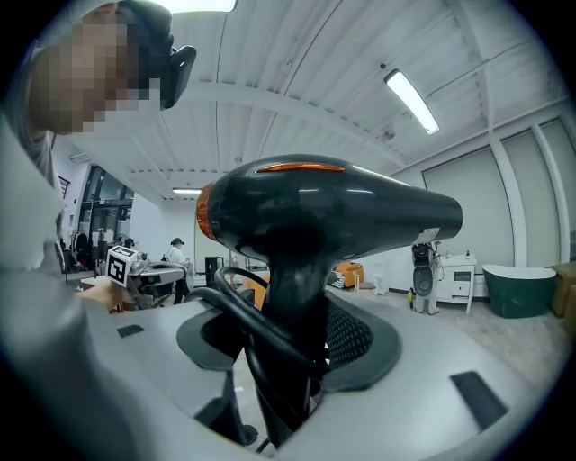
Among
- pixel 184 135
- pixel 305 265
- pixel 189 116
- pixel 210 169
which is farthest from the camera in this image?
pixel 210 169

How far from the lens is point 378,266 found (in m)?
2.776

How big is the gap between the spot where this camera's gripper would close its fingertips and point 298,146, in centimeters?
241.3

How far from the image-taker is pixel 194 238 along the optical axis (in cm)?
415.1

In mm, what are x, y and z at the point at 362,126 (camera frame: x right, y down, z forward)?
(1077, -1475, 1577)

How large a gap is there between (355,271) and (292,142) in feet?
11.039

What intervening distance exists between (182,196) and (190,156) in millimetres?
2481

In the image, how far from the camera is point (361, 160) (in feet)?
8.121

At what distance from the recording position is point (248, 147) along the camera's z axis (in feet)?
6.545

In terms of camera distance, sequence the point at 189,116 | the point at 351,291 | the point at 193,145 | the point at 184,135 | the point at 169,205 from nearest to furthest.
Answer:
1. the point at 189,116
2. the point at 184,135
3. the point at 193,145
4. the point at 351,291
5. the point at 169,205

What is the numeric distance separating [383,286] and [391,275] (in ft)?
1.083

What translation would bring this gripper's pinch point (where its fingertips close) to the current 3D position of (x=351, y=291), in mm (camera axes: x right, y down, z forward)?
(1597, 1571, 2973)

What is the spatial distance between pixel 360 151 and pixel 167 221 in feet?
19.199

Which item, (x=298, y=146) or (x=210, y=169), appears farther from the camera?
(x=210, y=169)

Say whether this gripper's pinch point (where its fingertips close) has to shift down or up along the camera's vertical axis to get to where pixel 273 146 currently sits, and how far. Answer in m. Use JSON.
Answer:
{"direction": "up", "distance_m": 1.379}

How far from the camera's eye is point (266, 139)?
1.852 metres

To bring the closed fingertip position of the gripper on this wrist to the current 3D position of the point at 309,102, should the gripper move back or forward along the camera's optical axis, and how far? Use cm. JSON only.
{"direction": "forward", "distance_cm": 114.5}

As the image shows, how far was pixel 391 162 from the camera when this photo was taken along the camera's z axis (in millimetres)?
2440

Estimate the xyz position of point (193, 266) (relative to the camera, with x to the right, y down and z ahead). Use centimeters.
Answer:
(-324.9, 133.6, 402.8)

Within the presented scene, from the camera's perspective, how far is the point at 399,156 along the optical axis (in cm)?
208.1

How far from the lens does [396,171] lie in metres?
2.404

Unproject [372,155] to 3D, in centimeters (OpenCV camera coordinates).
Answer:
(165.5, -142.7, 226.6)

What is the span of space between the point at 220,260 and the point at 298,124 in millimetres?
3852

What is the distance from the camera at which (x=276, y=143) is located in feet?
6.466

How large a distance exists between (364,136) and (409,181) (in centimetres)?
169.9

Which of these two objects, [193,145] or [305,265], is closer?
[305,265]
